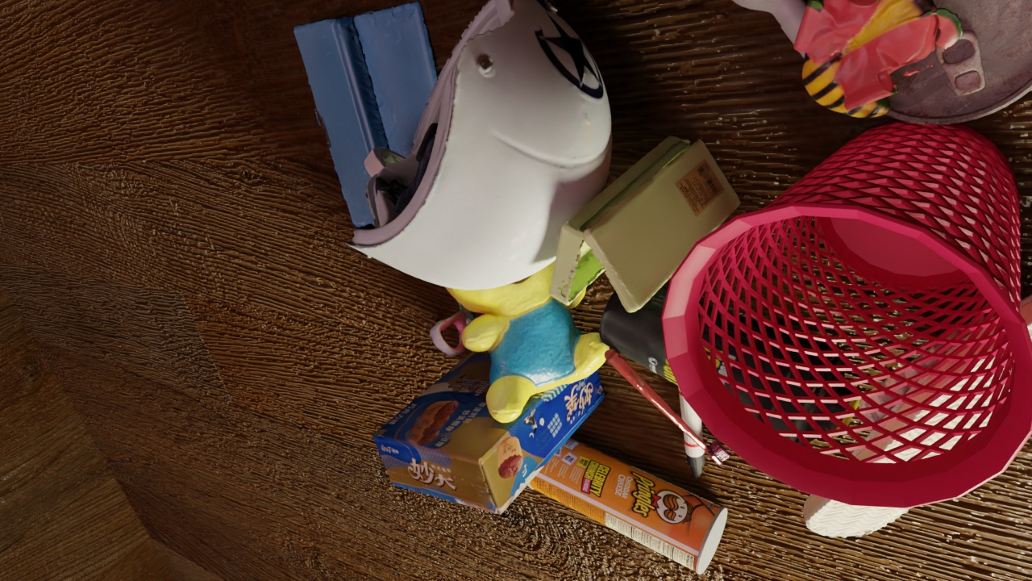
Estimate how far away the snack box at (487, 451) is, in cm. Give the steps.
Edges: (373, 436), (603, 392)
Real size across the line of sight ≈ 25.0 cm
Size in pixels = √((603 − 373)² + (436 − 392)²) = 234 px
Focal length ≈ 740 px
Depth = focal length × real size / size in pixels = 740 × 25.0 / 234 = 79.1 cm
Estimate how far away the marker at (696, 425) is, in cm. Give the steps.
Edges: (687, 403), (696, 477)
Real size across the line of sight ≈ 7.7 cm
Size in pixels = √((696 − 687)² + (477 − 403)²) = 75 px
Depth = focal length × real size / size in pixels = 740 × 7.7 / 75 = 76.0 cm
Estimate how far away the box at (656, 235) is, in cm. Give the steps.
Edges: (559, 301), (709, 152)
Real size across the line of sight ≈ 16.2 cm
Size in pixels = √((709 − 559)² + (301 − 152)²) = 211 px
Depth = focal length × real size / size in pixels = 740 × 16.2 / 211 = 56.8 cm
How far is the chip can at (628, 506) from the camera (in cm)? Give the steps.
Edges: (550, 458), (718, 544)
Real size across the line of sight ≈ 21.2 cm
Size in pixels = √((718 − 550)² + (544 − 458)²) = 189 px
Depth = focal length × real size / size in pixels = 740 × 21.2 / 189 = 83.0 cm
